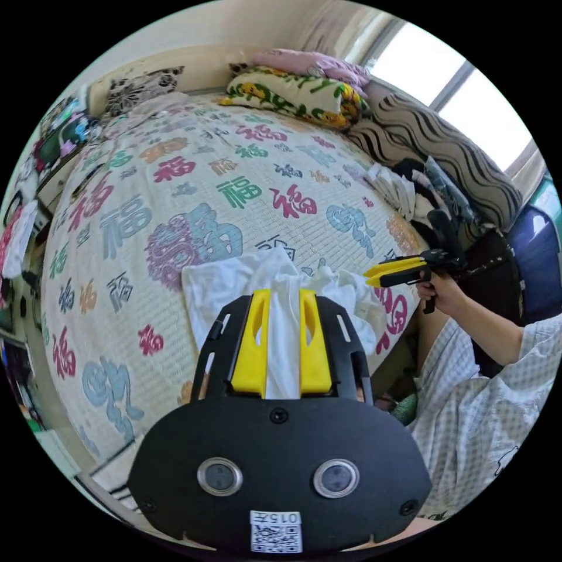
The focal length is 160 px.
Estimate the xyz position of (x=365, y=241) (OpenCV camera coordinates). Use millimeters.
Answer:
(231, -131, 422)

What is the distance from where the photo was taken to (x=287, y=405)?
1.94 inches

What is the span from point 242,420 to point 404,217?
0.839 metres

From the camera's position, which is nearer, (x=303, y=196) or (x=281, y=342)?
(x=281, y=342)

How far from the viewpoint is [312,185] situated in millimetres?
443

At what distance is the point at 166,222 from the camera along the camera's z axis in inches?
11.68

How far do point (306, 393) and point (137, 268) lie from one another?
365mm

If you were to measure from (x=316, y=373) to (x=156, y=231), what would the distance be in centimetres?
39.9

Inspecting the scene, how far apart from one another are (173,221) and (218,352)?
36.0 centimetres

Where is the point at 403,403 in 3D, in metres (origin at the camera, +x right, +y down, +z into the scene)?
(0.332, 0.320, 0.313)

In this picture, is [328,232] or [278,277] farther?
[328,232]

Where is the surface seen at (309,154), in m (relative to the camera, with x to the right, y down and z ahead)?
(0.104, -0.529, 0.526)

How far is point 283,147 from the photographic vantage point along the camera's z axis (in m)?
0.500

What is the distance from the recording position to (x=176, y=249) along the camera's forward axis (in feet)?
0.933

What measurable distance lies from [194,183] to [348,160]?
0.694 m

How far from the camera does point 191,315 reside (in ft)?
0.842

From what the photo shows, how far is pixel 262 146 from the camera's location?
47.0 centimetres

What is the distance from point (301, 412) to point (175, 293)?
295 mm

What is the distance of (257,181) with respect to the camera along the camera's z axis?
15.44 inches

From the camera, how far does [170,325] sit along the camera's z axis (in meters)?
0.242

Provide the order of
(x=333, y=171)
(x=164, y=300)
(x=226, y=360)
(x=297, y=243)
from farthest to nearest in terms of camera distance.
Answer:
(x=333, y=171) → (x=297, y=243) → (x=164, y=300) → (x=226, y=360)

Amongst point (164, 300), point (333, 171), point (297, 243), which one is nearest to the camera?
point (164, 300)

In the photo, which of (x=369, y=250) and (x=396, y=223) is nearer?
(x=369, y=250)
